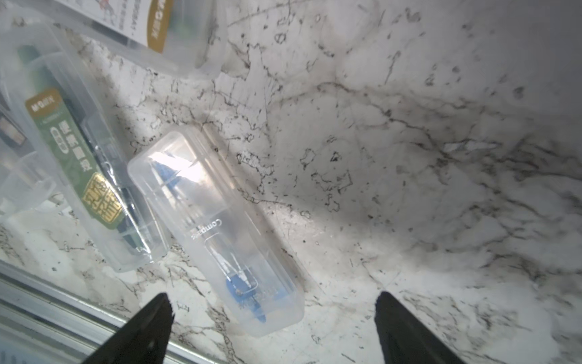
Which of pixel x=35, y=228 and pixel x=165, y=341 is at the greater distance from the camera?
pixel x=35, y=228
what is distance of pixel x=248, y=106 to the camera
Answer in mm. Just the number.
117
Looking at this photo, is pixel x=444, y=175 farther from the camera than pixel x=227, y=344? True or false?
False
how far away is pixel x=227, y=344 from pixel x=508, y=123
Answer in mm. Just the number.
214
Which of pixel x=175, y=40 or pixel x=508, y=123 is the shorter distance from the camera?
pixel x=175, y=40
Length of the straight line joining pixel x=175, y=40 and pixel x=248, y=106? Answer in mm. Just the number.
41
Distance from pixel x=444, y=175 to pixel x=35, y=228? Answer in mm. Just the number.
268
